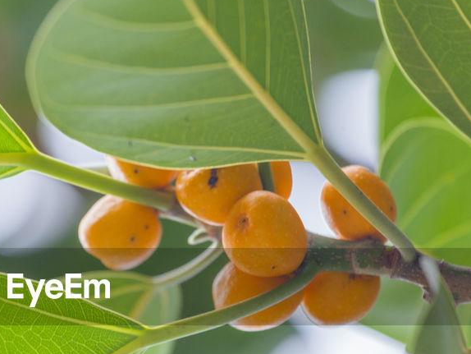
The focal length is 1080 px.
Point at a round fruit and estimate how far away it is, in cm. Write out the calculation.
Location: (250, 288)
Opposite edges: (213, 281), (292, 314)
Size in the image = sqrt((292 - 213)**2 + (314 - 281)**2) = 86 px
True size ~ 1.1 cm
Distance = focal length * true size / size in the image = 1080 * 1.1 / 86 = 13.8 cm
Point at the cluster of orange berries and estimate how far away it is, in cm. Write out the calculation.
Location: (244, 234)
Opposite edges: (90, 209), (377, 278)
Size in the image = sqrt((377 - 90)**2 + (278 - 209)**2) = 295 px
True size ~ 3.8 cm
Distance = focal length * true size / size in the image = 1080 * 3.8 / 295 = 13.9 cm
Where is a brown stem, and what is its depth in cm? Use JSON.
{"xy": [395, 268], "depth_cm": 13.8}
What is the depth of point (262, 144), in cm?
13.0
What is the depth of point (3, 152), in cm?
14.3
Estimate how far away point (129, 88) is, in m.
0.119
